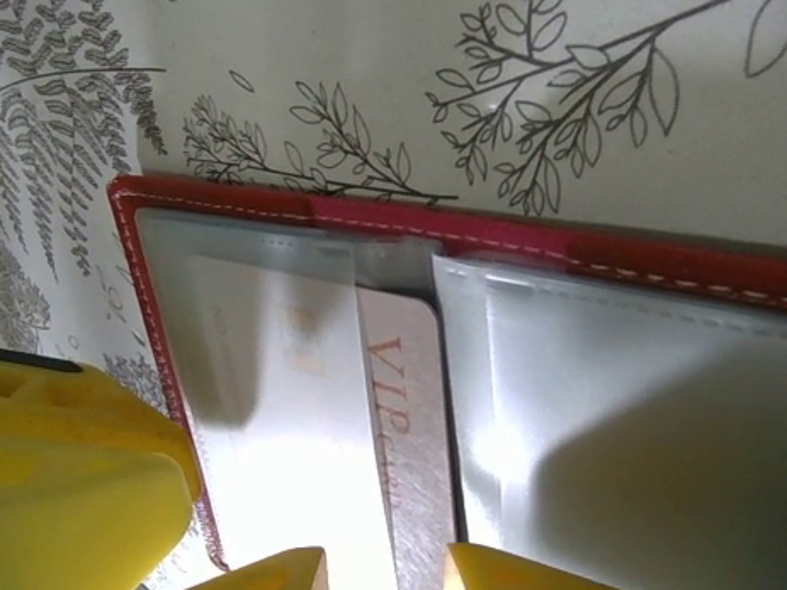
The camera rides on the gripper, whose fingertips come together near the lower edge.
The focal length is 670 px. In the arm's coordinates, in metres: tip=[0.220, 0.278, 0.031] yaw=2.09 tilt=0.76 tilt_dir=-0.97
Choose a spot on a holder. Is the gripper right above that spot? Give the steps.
Holder: at (510, 235)
Where the gripper would land: (462, 510)
Gap right in the image ≈ 0.003 m
Gap up in the image ≈ 0.046 m
Image right, in the arm's axes = (cos(yaw), sin(yaw)) = (cos(2.09), sin(2.09)) = (-0.496, 0.868)
Image up, in the arm's axes = (-sin(yaw), cos(yaw)) = (-0.868, -0.496)
Move = gap right × image right + gap up × image up = 0.003 × (-0.496, 0.868) + 0.046 × (-0.868, -0.496) = (-0.041, -0.020) m
Target = tip + move = (0.220, 0.278) + (-0.041, -0.020) = (0.179, 0.258) m
Distance to move = √((-0.041)² + (-0.020)²) = 0.046 m
Lined up (within 0.02 m)? 0.046 ≥ 0.02, so no
